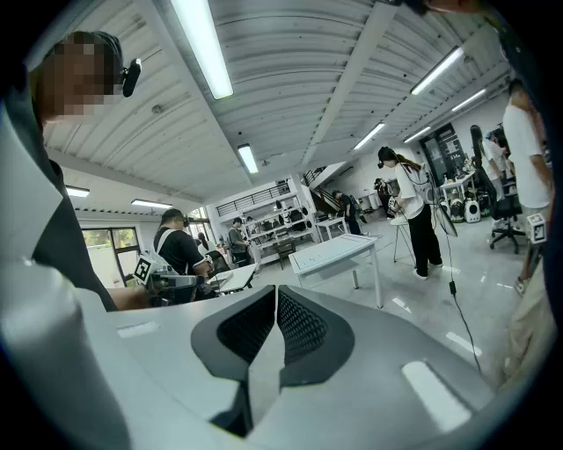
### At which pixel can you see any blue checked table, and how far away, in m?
no blue checked table in this image

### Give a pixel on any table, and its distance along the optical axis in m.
(339, 250), 1.14 m

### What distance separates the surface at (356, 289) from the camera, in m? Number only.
1.53

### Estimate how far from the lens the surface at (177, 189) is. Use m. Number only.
2.97

